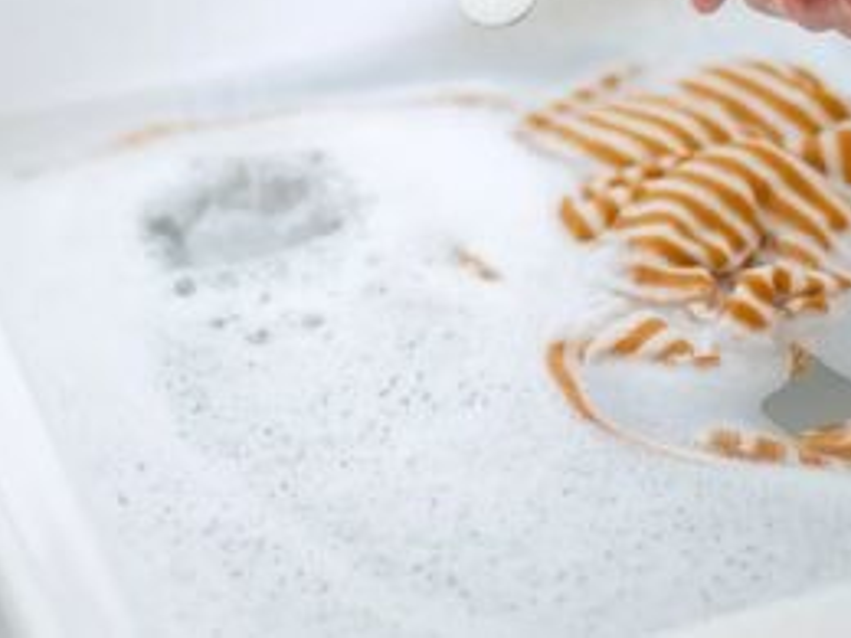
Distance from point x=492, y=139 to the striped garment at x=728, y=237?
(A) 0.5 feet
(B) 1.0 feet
A
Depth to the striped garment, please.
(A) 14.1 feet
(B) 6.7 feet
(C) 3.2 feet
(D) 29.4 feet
B
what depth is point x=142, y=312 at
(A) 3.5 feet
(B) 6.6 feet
B
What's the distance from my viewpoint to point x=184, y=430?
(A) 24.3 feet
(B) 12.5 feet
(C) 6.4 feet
C
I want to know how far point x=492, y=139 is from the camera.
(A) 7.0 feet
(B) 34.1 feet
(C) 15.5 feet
A
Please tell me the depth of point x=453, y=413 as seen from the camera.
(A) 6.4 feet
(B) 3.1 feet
A
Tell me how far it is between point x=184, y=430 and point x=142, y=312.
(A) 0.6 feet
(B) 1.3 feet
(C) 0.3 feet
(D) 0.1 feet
C
